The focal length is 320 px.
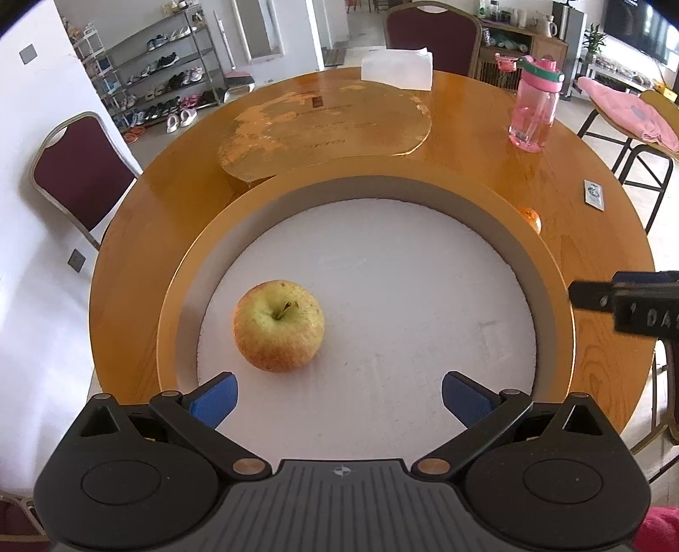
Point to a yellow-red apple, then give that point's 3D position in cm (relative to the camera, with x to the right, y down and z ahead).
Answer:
(278,326), at (-4.8, 1.8, 23.7)

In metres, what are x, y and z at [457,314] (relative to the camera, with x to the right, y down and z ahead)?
(0.108, 0.011, 0.291)

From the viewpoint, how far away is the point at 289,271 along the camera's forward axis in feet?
1.093

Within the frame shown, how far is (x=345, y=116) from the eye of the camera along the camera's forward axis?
0.446 m

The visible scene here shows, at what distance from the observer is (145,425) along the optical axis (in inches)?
3.15

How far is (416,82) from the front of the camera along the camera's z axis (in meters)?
0.554

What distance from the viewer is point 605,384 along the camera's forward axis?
243 mm

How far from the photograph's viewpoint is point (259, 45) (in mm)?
2233

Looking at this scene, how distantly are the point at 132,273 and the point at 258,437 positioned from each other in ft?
1.062

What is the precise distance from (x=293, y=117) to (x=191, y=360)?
1.336 ft

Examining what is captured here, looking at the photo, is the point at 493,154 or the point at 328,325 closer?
the point at 328,325

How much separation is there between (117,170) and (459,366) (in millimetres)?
1469

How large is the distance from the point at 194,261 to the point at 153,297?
0.428 feet

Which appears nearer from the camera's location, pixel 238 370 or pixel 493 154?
pixel 238 370

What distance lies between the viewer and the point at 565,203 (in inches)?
14.47

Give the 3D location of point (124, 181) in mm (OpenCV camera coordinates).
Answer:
(-954, -524, 1085)

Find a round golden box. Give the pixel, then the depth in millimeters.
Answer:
(425, 178), 326 millimeters

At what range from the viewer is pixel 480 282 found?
30.4cm

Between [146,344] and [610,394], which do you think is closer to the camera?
[610,394]
